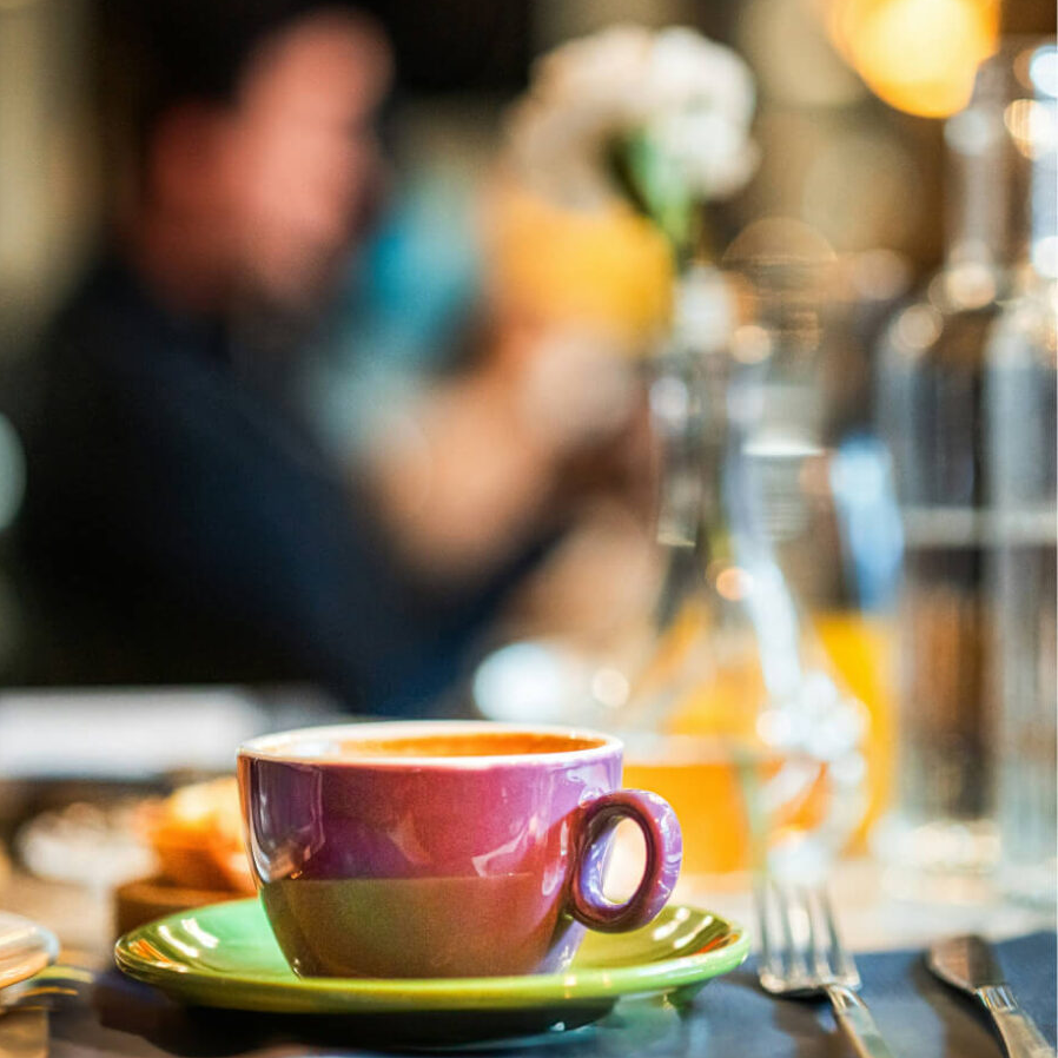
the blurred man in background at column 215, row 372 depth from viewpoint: 2.26 metres.
